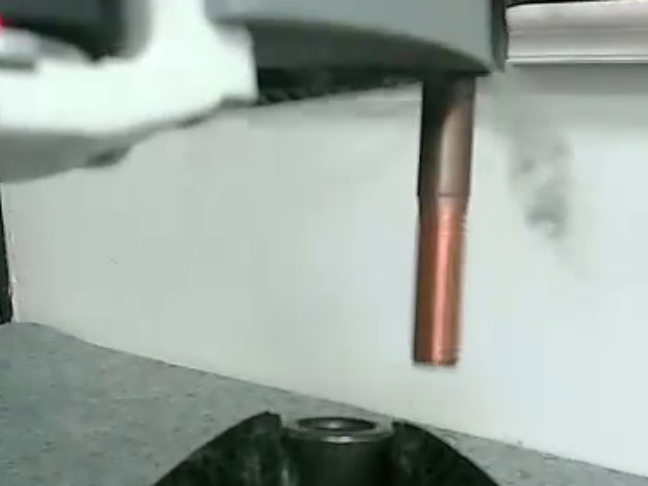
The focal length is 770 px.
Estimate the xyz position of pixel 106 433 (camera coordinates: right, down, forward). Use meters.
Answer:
(-0.144, 0.127, 0.514)

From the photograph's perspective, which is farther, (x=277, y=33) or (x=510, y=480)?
(x=510, y=480)

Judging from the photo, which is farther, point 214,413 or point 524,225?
point 214,413

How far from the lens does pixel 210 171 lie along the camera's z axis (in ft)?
1.934

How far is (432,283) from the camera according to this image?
13.4cm

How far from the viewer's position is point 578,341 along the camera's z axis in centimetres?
45.1

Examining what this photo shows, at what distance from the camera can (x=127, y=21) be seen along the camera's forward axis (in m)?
0.077

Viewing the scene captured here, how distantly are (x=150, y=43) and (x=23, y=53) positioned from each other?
0.040ft

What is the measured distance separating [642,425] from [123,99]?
1.422 ft

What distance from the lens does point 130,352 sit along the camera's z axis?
67.4cm

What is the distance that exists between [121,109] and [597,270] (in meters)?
0.404

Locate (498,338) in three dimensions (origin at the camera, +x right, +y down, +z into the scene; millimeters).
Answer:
(111, 61, 479)

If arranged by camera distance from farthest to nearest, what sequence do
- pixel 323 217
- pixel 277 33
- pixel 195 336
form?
pixel 195 336, pixel 323 217, pixel 277 33

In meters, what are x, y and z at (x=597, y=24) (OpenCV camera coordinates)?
(0.138, -0.110, 0.389)

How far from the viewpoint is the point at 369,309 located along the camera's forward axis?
0.531 metres

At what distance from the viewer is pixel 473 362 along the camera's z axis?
1.616 feet

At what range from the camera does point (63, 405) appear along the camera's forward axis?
0.566 metres

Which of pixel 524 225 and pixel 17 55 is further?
pixel 524 225

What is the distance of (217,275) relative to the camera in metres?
0.604

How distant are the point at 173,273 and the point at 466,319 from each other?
0.842ft

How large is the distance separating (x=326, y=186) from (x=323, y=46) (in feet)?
1.423

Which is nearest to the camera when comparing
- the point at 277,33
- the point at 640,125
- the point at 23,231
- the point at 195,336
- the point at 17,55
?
the point at 17,55

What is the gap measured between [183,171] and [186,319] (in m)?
0.120
